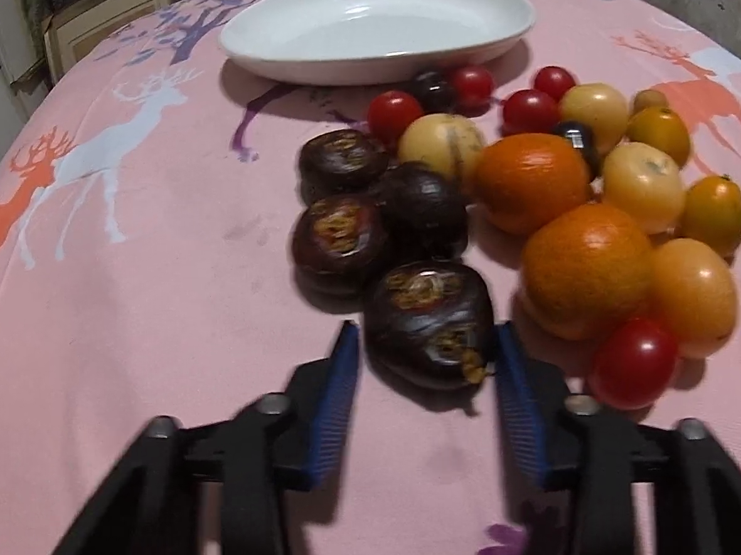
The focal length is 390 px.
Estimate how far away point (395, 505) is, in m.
0.090
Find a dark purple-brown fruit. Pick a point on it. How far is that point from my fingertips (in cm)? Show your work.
Where the fingertips would meet: at (425, 337), depth ≈ 13.1 cm
Dark purple-brown fruit: at (430, 315), depth ≈ 11.2 cm
Forward = object depth − fingertip depth = 11.2 − 13.1 = -1.9 cm
Right of the fingertips ≈ 0.1 cm
Down from the fingertips ≈ -1.2 cm
Straight-line distance = √(forward² + right² + down²) = √((-1.9)² + 0.1² + (-1.2)²) = 2.2 cm
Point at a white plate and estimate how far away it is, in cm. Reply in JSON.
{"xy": [377, 26], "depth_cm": 30.5}
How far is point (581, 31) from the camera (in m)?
0.333
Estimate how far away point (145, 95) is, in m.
0.256
